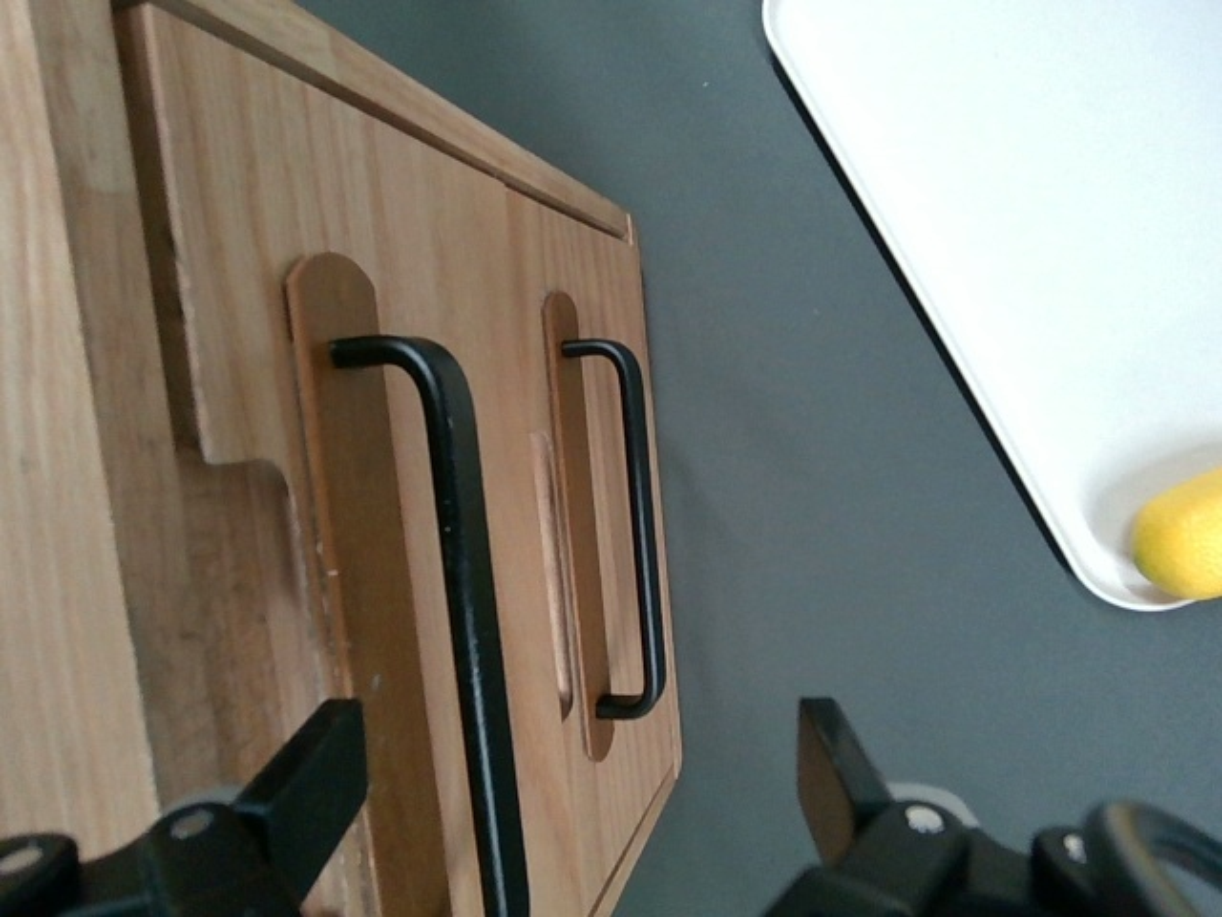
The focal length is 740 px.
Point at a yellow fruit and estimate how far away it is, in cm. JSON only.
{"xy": [1184, 533], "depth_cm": 32.1}
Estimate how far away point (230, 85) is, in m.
0.157
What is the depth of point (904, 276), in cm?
38.6
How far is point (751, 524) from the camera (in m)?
0.432
